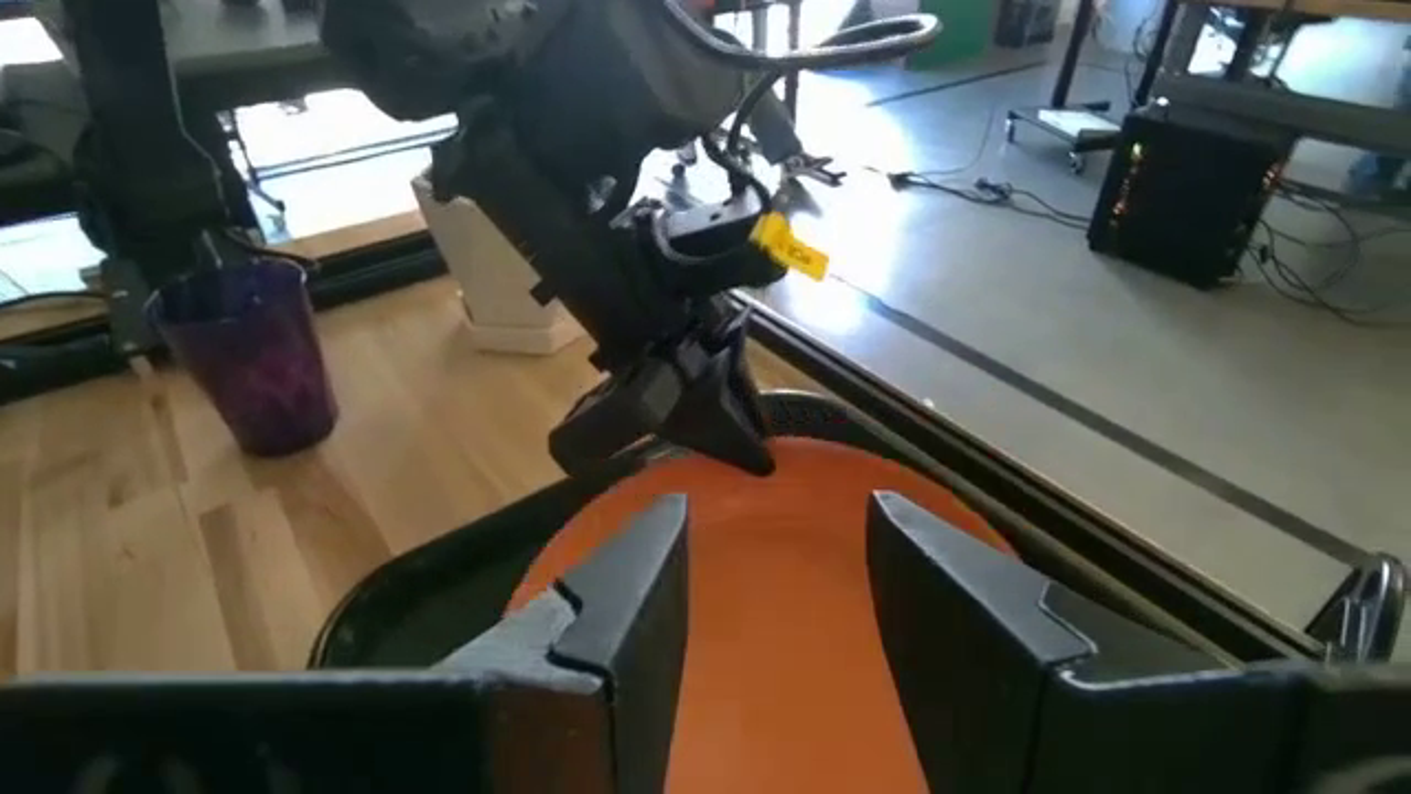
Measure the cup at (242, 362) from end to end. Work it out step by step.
Actual size ≈ 13.0 cm
Edge pixels: (220, 267), (264, 454)
Apparent size = √((264 - 220)² + (454 - 267)²) = 192 px
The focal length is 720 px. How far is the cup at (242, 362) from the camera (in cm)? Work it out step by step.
Depth = focal length × actual size / apparent size = 720 × 13.0 / 192 = 48.8 cm
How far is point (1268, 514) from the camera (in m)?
1.617
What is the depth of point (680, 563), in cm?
9.0
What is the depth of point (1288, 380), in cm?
205.0
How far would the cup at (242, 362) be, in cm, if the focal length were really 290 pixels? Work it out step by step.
Depth = focal length × actual size / apparent size = 290 × 13.0 / 192 = 19.6 cm
